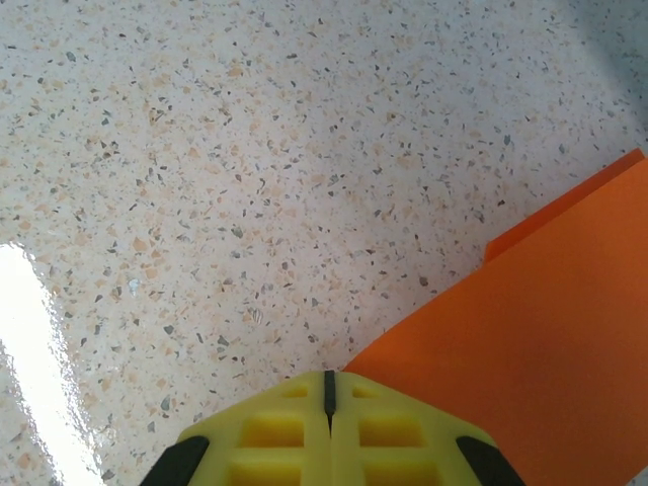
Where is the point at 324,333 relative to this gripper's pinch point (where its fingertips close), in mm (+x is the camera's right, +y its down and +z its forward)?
(-2, -4, 45)

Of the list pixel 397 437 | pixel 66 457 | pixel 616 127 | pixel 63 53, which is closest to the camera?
pixel 397 437

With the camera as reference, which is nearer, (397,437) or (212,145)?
(397,437)

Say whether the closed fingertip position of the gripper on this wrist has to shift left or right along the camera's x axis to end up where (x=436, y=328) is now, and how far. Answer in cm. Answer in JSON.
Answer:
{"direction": "right", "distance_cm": 3.4}

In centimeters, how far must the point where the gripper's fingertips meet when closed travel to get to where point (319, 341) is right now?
4.5

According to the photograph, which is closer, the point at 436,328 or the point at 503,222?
the point at 436,328

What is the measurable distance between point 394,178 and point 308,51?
64mm

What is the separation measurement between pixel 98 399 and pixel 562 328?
0.493ft

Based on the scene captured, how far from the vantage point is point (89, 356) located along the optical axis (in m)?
0.125

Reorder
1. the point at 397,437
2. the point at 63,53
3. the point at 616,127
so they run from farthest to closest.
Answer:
the point at 616,127 > the point at 63,53 > the point at 397,437

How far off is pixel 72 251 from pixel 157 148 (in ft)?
0.150

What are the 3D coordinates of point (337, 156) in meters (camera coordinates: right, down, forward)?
(0.005, -0.035, 0.155)

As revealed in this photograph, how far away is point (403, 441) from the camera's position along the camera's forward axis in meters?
0.071

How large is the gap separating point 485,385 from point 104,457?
4.68 inches

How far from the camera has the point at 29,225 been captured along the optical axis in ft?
0.428

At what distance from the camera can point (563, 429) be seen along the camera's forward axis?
0.413 feet

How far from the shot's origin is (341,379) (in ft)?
0.277

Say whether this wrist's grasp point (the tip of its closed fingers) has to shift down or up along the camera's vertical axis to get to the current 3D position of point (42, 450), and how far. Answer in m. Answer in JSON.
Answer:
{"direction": "down", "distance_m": 0.026}

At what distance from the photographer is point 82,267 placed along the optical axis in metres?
0.130

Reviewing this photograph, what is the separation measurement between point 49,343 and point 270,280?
72 millimetres

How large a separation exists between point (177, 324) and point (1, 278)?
0.057 meters

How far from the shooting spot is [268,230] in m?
0.143

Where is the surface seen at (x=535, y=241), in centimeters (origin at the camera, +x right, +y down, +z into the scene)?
(7.1, -0.2, 13.4)

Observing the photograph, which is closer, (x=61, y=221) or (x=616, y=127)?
(x=61, y=221)

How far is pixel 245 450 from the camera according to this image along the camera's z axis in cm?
5.9

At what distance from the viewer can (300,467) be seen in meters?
0.055

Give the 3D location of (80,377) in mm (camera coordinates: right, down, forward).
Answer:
(-77, 41, 123)
